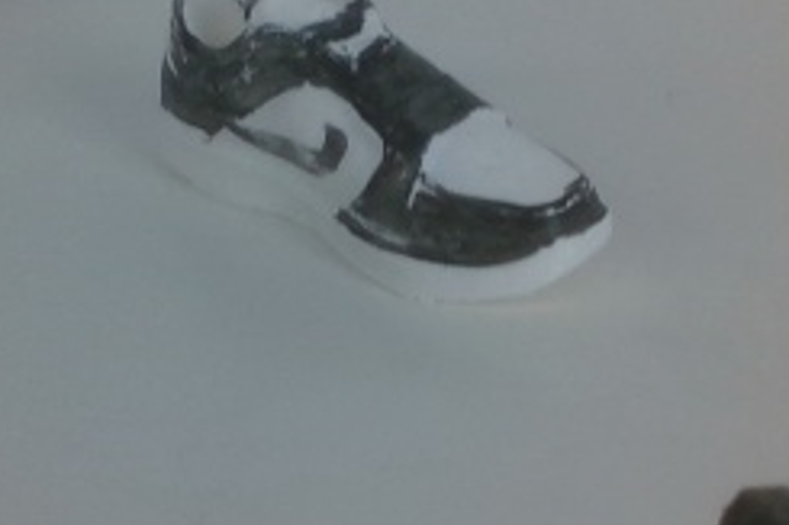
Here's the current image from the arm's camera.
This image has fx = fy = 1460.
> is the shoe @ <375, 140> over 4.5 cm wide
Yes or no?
Yes
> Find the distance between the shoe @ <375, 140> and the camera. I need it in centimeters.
42.3
